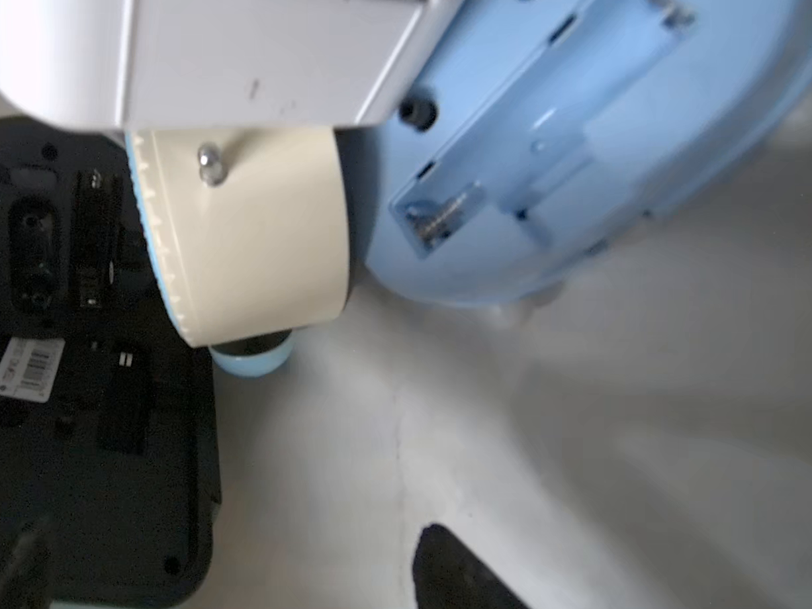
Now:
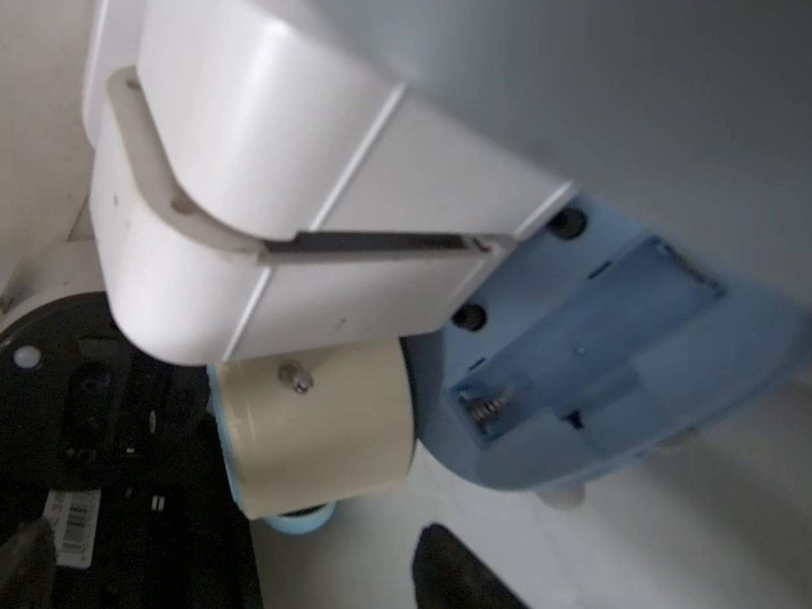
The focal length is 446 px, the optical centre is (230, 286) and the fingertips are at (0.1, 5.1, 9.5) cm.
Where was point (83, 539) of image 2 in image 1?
[43, 379]
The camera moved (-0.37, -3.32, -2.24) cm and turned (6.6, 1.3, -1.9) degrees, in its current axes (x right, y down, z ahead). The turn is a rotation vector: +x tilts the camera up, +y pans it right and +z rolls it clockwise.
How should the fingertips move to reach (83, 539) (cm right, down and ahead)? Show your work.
In image 1: (43, 379)
Lens distortion: small, but non-square pixels can throw off triangulation
Depth ≈ 14.1 cm
Right of the camera ≈ -4.6 cm
Down from the camera ≈ 7.5 cm
From the fingertips = (right, down, depth) - fingertips = (-4.6, 7.5, 14.1) - (0.1, 5.1, 9.5) = (-4.7, 2.4, 4.6) cm
Between the fingers? no
